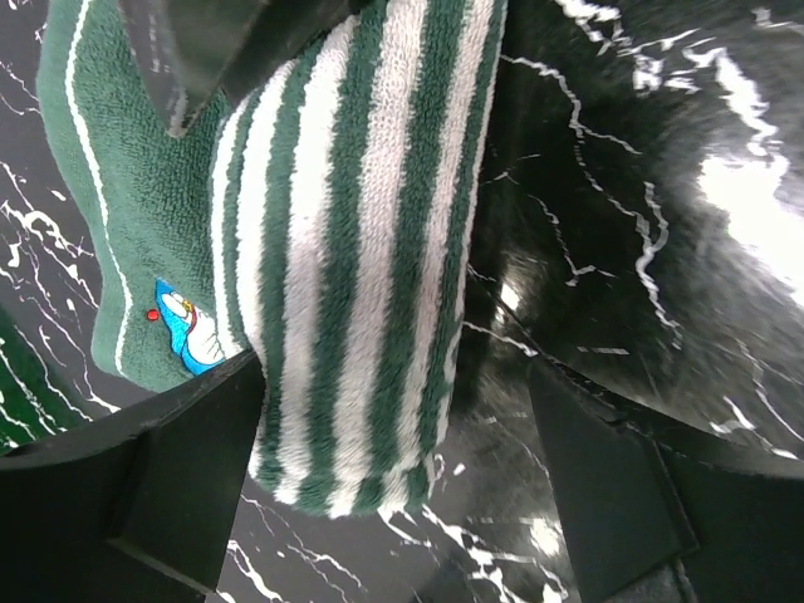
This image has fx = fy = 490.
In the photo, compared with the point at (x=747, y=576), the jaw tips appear higher.
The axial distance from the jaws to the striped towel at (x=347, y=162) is 2 cm.
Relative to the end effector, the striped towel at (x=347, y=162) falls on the left.
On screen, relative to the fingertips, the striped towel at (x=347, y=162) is higher.
